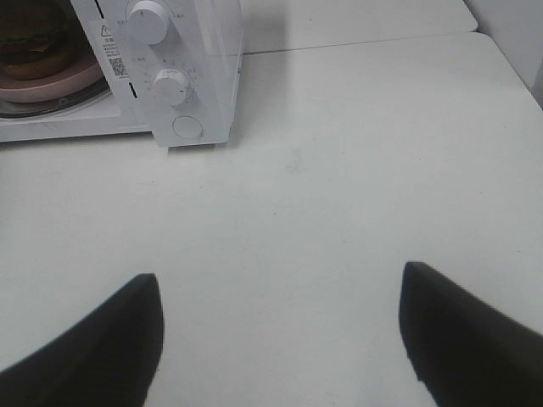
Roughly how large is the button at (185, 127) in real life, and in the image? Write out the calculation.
True size ≈ 3.5 cm
Edge pixels: (173, 127), (202, 127)
Size in the image = 202 − 173 = 29 px
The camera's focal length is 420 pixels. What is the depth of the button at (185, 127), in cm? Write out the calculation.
Depth = focal length × true size ÷ size in the image = 420 × 3.5 ÷ 29 = 50.7 cm
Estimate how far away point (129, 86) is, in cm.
48.0
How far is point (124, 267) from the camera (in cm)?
43.6
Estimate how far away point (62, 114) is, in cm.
52.4
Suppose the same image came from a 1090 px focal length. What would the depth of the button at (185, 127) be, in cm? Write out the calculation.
Depth = focal length × true size ÷ size in the image = 1090 × 3.5 ÷ 29 = 131.6 cm
